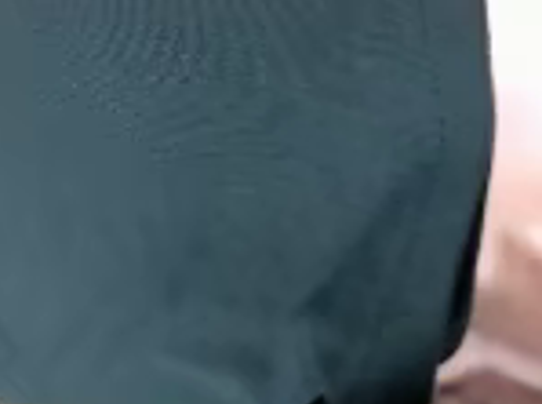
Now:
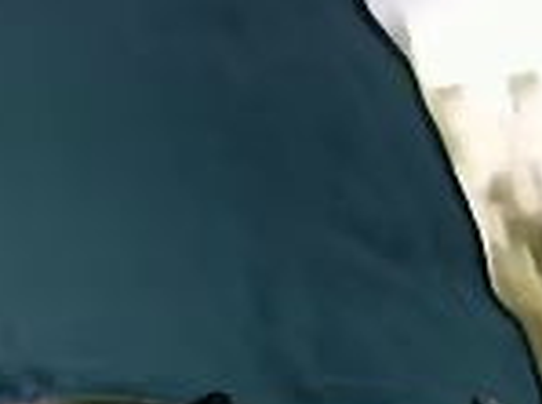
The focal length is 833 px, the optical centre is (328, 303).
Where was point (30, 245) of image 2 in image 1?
out of view
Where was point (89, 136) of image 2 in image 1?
out of view
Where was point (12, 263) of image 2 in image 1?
out of view
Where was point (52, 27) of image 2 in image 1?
out of view
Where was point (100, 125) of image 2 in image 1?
out of view
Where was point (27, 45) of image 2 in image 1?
out of view
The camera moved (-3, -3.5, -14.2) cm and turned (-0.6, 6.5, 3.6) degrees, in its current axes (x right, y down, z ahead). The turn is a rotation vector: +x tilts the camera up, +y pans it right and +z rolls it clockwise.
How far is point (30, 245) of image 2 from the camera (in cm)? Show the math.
In image 1: out of view, so can't triangulate
Depth by eye ≈ 41.5 cm
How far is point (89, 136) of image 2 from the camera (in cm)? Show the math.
In image 1: out of view, so can't triangulate
Depth by eye ≈ 35.6 cm
